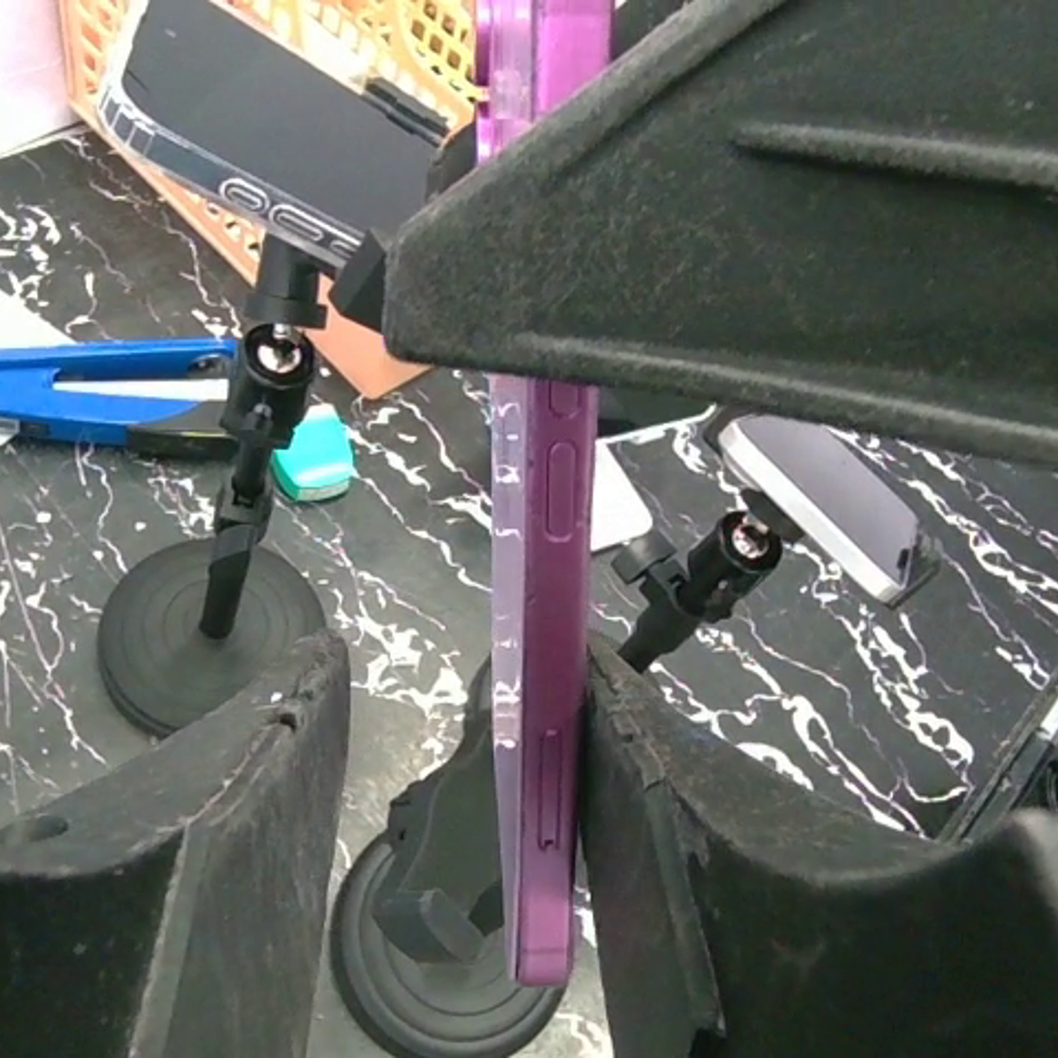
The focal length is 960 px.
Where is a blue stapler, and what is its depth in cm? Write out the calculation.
Pixel: (126, 395)
Edge pixels: (98, 342), (98, 444)
Apparent span = 444 - 342 = 102 px
Physical span ≈ 5.6 cm
Depth = focal length · physical span / apparent span = 960 · 5.6 / 102 = 52.7 cm
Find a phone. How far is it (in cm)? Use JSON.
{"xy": [787, 457], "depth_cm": 30.8}
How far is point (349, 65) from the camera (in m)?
0.67
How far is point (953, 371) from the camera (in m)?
0.09
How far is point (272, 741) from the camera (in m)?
0.10
